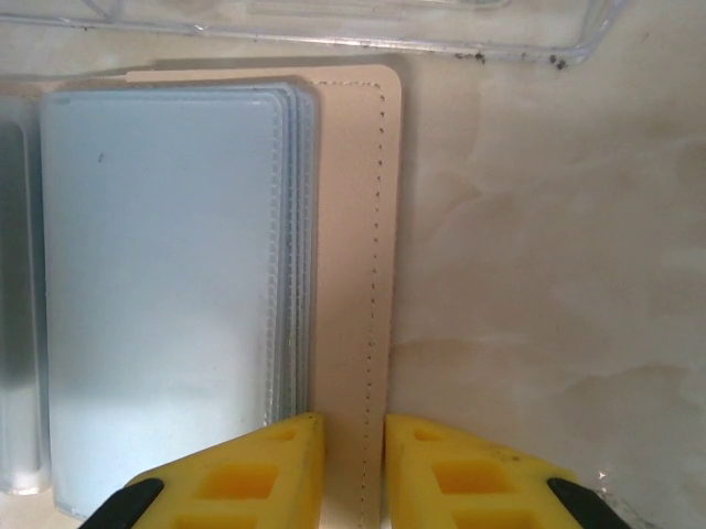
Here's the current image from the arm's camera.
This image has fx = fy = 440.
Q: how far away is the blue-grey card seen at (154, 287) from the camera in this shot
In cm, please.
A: 9.1 centimetres
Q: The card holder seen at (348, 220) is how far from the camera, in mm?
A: 88 millimetres
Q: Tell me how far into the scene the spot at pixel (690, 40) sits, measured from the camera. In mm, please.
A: 71 millimetres
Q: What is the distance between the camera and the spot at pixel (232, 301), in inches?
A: 3.4 inches
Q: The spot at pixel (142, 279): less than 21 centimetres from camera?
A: yep
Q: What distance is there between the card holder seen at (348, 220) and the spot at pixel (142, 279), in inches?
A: 1.8 inches
